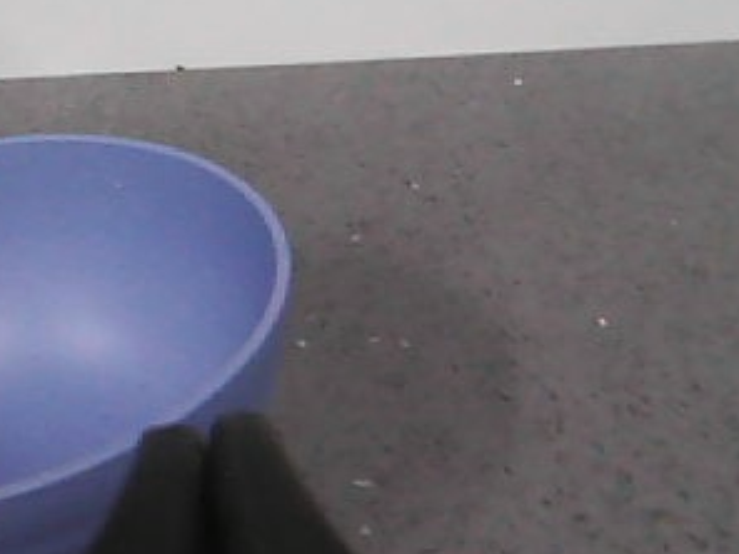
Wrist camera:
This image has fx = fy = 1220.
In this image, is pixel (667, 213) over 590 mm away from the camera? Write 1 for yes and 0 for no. 0
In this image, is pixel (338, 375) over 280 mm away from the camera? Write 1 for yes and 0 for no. 1
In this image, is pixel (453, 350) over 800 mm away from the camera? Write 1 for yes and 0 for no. 0
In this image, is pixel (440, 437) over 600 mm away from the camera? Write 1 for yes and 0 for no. 0
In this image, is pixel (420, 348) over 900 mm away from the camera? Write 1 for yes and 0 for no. 0
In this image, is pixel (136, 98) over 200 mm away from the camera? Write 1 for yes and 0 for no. 1
